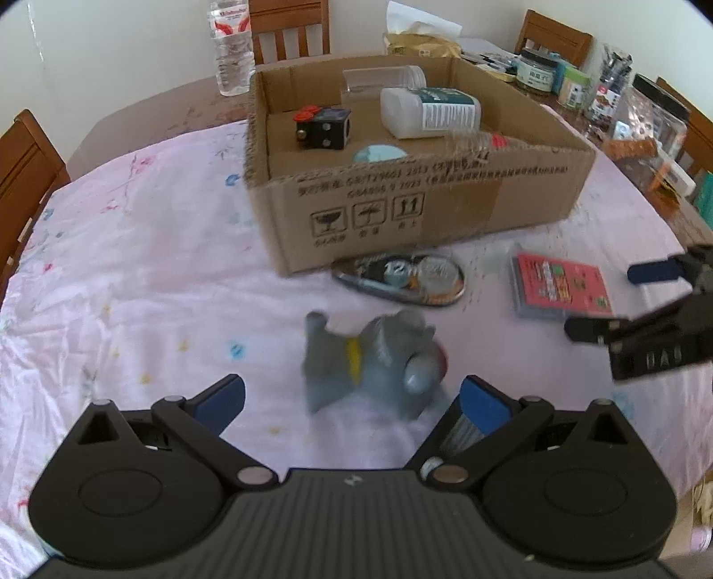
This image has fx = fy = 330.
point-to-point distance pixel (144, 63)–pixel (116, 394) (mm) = 1267
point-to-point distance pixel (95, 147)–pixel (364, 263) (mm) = 515
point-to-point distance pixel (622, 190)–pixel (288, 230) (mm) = 385
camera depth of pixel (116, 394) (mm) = 165
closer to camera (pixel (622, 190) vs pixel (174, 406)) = pixel (174, 406)
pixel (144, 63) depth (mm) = 791
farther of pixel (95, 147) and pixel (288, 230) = pixel (95, 147)
